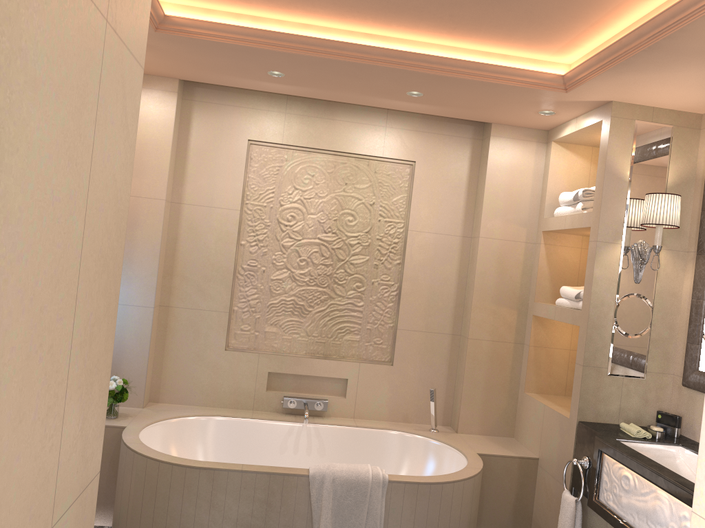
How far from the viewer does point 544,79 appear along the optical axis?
303 centimetres

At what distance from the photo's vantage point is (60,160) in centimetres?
65

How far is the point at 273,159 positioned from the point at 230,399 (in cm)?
153

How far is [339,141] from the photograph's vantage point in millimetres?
3864

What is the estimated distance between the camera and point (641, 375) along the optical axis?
3.14 metres

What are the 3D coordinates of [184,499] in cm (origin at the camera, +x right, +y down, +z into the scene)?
(-76, 107, 276)

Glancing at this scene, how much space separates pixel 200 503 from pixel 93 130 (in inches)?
94.5

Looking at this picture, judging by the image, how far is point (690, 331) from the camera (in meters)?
3.01

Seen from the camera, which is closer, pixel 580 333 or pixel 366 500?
pixel 366 500

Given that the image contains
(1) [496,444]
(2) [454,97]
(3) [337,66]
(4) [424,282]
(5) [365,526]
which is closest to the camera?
(5) [365,526]

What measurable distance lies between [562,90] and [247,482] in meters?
2.43

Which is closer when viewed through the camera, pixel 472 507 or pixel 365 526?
pixel 365 526

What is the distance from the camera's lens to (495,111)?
356 centimetres

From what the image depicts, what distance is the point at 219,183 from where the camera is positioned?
12.4ft

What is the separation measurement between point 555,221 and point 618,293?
649 mm

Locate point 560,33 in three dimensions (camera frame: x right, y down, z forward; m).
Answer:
(0.92, -1.03, 2.71)

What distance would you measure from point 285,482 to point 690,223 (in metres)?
2.42

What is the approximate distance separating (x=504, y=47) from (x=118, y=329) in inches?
104

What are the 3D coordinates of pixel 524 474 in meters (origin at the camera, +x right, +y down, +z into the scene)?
(0.98, 1.20, 3.48)

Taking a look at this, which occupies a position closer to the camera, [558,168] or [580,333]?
[580,333]

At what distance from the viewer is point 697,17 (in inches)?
82.7

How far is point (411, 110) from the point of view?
147 inches

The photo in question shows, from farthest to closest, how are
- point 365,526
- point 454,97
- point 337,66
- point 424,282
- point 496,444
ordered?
point 424,282 → point 496,444 → point 454,97 → point 337,66 → point 365,526
